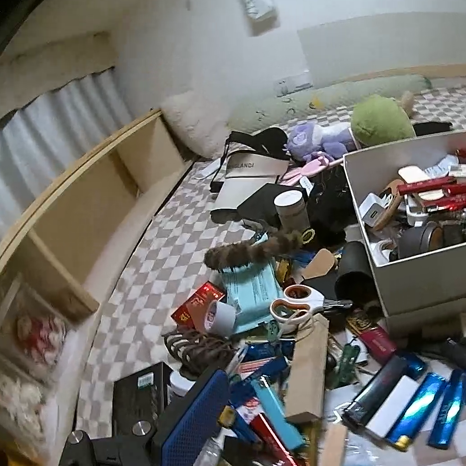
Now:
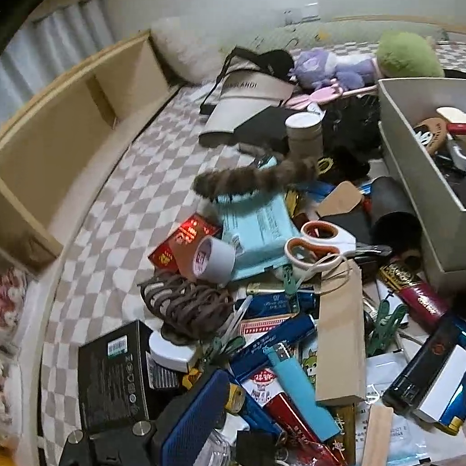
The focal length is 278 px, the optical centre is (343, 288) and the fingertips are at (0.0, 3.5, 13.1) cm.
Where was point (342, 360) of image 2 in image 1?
[304, 387]
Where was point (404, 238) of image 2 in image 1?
[366, 292]
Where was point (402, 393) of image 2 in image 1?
[351, 414]
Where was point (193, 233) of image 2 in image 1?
[205, 297]
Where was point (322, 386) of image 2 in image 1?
[289, 407]
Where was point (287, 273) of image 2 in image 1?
[272, 326]
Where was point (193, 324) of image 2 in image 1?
[202, 364]
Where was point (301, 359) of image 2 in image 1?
[280, 390]
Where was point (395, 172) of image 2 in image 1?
[362, 236]
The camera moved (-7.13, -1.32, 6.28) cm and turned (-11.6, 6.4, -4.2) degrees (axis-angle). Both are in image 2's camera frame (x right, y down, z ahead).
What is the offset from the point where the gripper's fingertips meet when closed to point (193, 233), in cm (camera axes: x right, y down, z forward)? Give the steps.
Same point in image 1: (205, 297)
Lens distortion: noticeable, but triangulation still works here
Without the rotation = (205, 297) rotated by (11.6, -6.4, 4.2) degrees = (163, 227)
Parallax in x = 163 - 193 = -30 px
Pixels from centre = 163 - 343 = -180 px
Depth = (focal length × move right - pixels from centre × move ahead) / parallax = (278 × (-7.13) - (-180) × 6.28) / (-30) = (-1982.14 - (-1130.4)) / (-30) = -851.74 / (-30) = 28.4 cm
Right of the camera ≈ -17.5 cm
Down from the camera ≈ -6.3 cm
Offset = (right, down, depth) - fingertips = (-17.5, -6.3, 28.4) - (0.0, 3.5, 13.1) = (-17.5, -9.8, 15.3) cm
Would the fingertips close on that exact spot? no
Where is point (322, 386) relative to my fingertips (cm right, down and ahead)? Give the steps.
Same point in image 1: (289, 407)
Lens distortion: too large to triangulate
Depth ≈ 19.1 cm
Right of the camera ≈ -1.5 cm
Down from the camera ≈ 7.0 cm
Offset = (right, down, depth) - fingertips = (-1.5, 7.0, 19.1) - (0.0, 3.5, 13.1) = (-1.5, 3.5, 6.0) cm
Would the fingertips close on that exact spot? no
